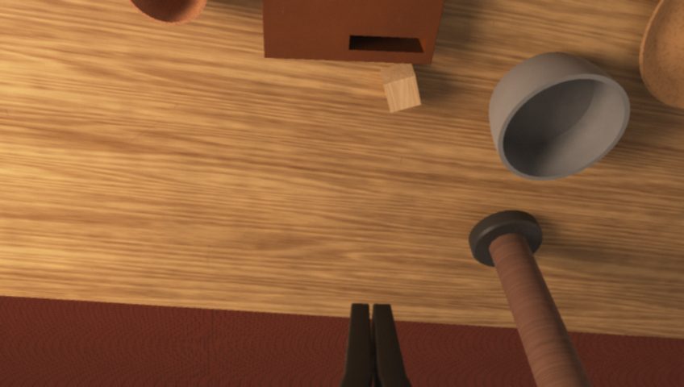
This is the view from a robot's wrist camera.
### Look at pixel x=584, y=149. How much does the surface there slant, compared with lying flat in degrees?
~86 deg

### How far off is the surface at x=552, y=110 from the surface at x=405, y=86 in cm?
~16.4 centimetres

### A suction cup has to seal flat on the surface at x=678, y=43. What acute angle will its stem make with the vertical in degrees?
~0 deg

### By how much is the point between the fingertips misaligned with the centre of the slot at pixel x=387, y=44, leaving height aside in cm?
~7.2 centimetres

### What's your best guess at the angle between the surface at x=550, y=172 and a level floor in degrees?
~88 deg

